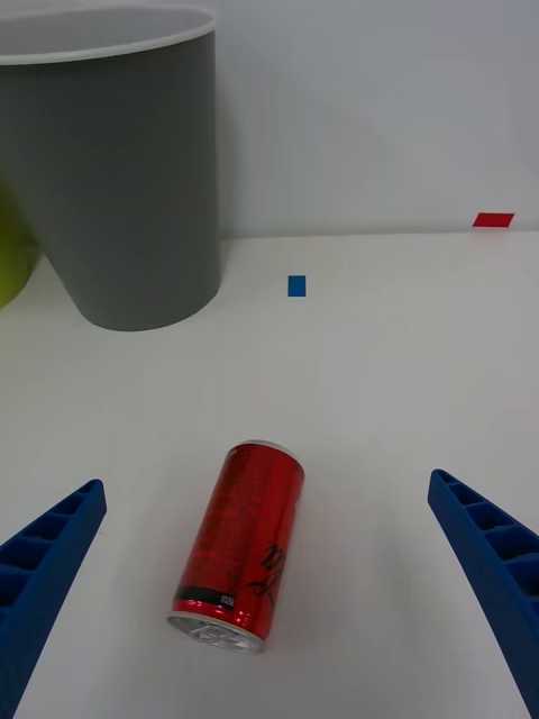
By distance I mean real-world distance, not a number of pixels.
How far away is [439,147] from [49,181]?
388 mm

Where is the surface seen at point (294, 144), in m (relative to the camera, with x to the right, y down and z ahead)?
(0.032, -0.233, 0.467)

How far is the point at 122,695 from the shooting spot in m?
0.227

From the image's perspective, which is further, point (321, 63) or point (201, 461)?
point (321, 63)

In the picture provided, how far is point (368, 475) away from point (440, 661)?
11.3 centimetres

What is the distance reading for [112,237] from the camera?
343 mm

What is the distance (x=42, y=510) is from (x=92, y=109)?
0.864ft

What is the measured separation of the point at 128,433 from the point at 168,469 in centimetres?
4.8

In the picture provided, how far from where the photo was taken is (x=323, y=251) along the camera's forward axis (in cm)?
51.2

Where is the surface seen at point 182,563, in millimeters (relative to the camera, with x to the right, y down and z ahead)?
(-51, 124, 272)

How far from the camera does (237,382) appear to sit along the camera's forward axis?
0.375 metres

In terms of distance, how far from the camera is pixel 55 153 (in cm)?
28.5

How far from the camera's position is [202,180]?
35.9 centimetres

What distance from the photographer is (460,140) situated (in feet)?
1.514

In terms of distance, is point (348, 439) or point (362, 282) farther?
point (362, 282)

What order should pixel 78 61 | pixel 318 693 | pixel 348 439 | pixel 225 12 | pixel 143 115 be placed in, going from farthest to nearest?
pixel 225 12 → pixel 348 439 → pixel 143 115 → pixel 78 61 → pixel 318 693

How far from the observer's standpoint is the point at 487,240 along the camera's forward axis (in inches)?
20.26

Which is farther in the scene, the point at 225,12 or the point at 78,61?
the point at 225,12

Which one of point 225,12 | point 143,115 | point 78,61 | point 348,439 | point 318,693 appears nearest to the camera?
point 318,693

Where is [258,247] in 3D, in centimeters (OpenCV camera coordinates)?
(-0.7, -13.5, 52.1)

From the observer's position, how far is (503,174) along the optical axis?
0.487 m

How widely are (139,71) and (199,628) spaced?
12.54 inches

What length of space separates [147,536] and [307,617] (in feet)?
0.364
